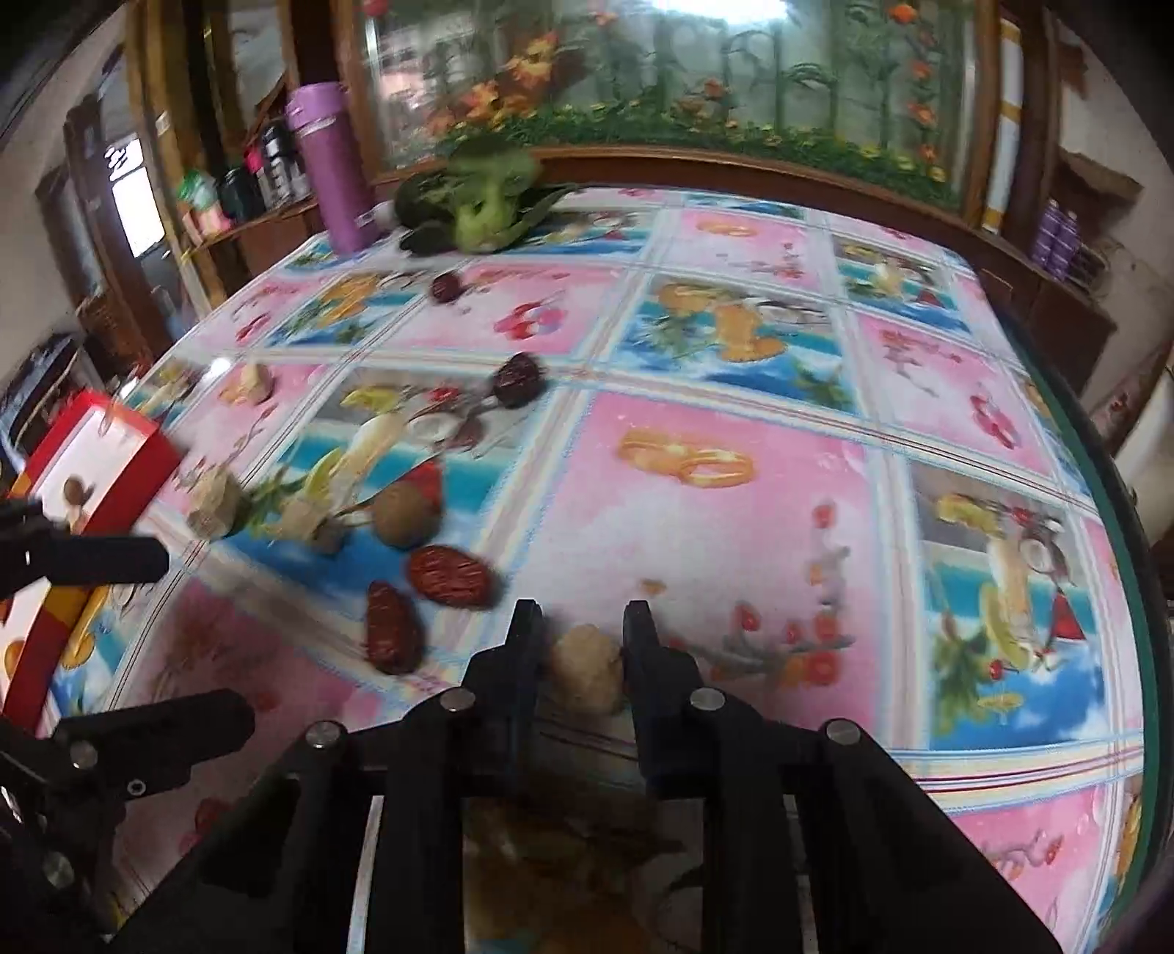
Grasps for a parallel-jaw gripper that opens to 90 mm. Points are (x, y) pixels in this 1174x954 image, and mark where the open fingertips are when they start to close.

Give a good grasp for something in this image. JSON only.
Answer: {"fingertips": [[304, 581], [330, 499]]}

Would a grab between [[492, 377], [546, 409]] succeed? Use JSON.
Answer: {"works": true}

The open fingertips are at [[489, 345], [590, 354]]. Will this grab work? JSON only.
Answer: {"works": false, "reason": "misses"}

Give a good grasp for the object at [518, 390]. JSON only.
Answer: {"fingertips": [[467, 387], [581, 397]]}

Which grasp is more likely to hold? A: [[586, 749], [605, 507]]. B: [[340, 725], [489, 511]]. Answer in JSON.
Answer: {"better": "B", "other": "misses"}

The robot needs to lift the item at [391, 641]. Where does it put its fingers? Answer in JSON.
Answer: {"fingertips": [[356, 622], [515, 600]]}

